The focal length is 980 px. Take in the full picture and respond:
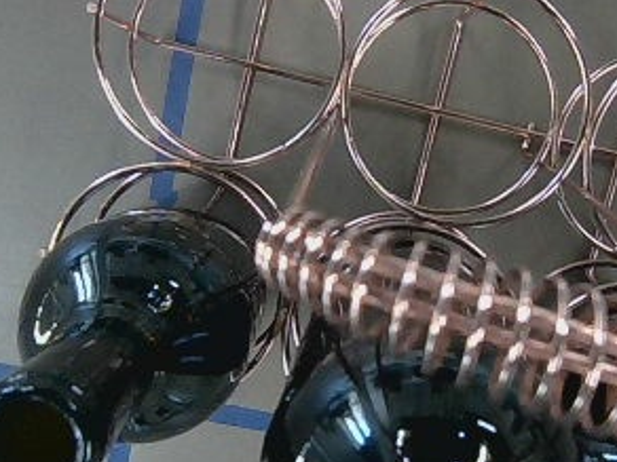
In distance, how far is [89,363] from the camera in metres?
0.227

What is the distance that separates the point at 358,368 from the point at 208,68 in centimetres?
28.1

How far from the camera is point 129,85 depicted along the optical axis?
0.456 meters

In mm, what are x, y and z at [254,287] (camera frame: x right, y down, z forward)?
(-18, 19, 322)

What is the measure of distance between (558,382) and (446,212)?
1.030ft

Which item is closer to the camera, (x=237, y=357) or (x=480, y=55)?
(x=237, y=357)

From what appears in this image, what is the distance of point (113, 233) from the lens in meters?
0.297

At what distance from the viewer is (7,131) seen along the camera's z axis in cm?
46.2

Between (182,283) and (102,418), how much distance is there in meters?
0.081

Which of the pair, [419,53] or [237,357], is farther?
[419,53]

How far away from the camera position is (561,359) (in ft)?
0.435

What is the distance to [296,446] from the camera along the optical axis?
0.195 m

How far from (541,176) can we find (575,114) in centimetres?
3.2

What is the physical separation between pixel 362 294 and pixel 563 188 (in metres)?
0.331

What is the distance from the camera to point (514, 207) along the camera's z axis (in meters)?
0.451

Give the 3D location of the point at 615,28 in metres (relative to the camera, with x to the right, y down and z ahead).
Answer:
(0.140, -0.092, 0.440)

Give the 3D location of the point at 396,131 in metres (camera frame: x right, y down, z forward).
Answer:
(0.040, -0.046, 0.450)

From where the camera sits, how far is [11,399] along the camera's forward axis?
0.680ft

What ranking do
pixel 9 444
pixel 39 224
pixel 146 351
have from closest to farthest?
pixel 9 444, pixel 146 351, pixel 39 224

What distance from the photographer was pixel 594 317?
136mm

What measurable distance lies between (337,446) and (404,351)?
5.6 centimetres

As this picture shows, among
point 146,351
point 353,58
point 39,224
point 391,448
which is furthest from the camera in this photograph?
point 39,224
